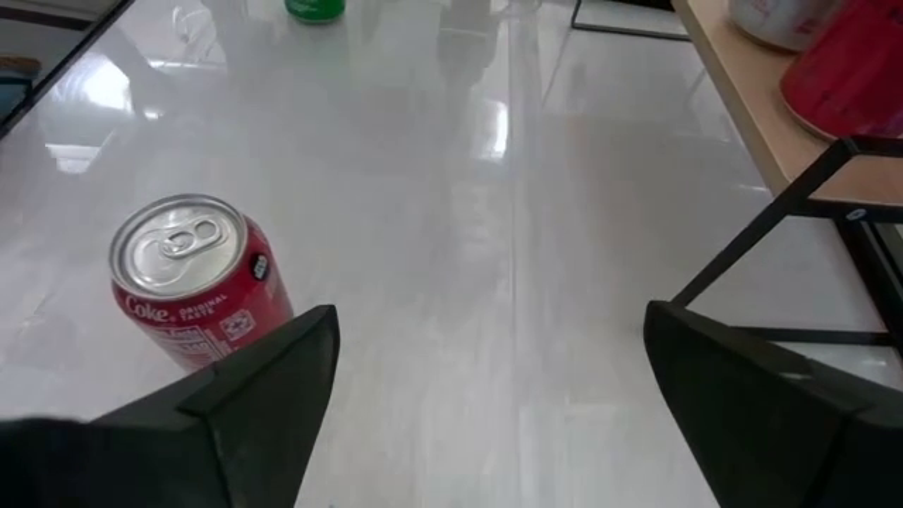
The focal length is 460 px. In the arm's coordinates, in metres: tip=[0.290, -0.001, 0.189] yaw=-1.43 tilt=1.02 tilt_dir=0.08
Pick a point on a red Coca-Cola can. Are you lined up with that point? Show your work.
Red Coca-Cola can: at (199, 289)
Where the gripper would land if lowered straight down: (432, 494)
Error right in the image ≈ -0.105 m
Error up in the image ≈ 0.048 m
Image right, in the arm's axes = (cos(yaw), sin(yaw)) = (cos(-1.43), sin(-1.43)) = (0.140, -0.990)
Image up, in the arm's axes = (-sin(yaw), cos(yaw)) = (0.990, 0.140)
Move = error right × image right + error up × image up = -0.105 × (0.140, -0.990) + 0.048 × (0.990, 0.140) = (0.033, 0.111) m
Target = tip + move = (0.290, -0.001) + (0.033, 0.111) = (0.323, 0.110) m
Length of the move = √(0.033² + 0.111²) = 0.116 m
Lined up (within 0.02 m)? 0.116 ≥ 0.02, so no
